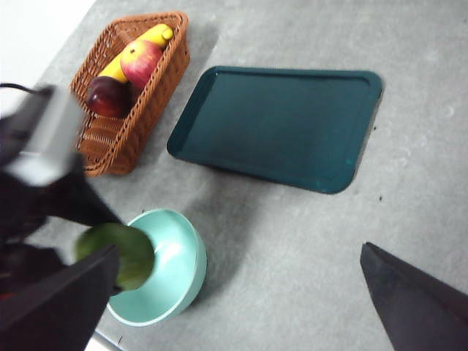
Operator: If this photo were flipped horizontally, which side would the dark red-purple fruit located at (107, 96) be on, right or left?
Robot: right
Operator: Turned upside down by a half turn, would the image show the wicker basket located at (153, 95) in its left half?
Robot: no
Operator: Suppose the red apple gets bumped rightward in the photo. Does that move it toward the centre?
Robot: yes
